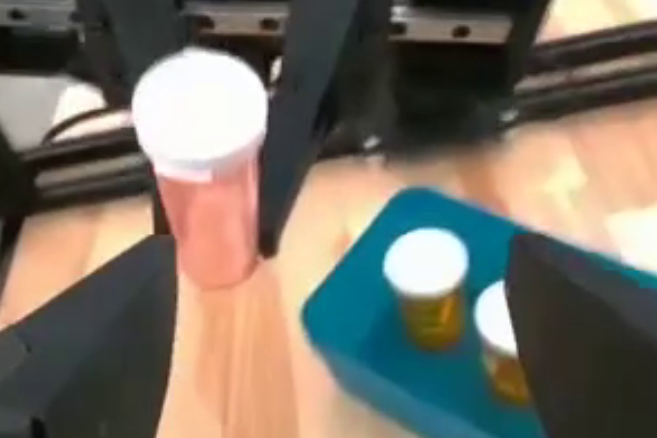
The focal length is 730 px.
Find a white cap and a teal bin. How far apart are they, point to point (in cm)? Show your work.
White cap: pixel (425, 260), depth ≈ 42.8 cm
Teal bin: pixel (425, 385), depth ≈ 42.2 cm
Offset in the image plane ≈ 7.3 cm
Depth offset = 42.8 - 42.2 = 0.6 cm
Total distance = sqrt(offset in the image plane^2 + depth offset^2) = sqrt(7.3^2 + 0.6^2) = 7.3 cm
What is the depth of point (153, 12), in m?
0.212
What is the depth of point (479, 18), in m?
0.226
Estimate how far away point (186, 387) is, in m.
0.492
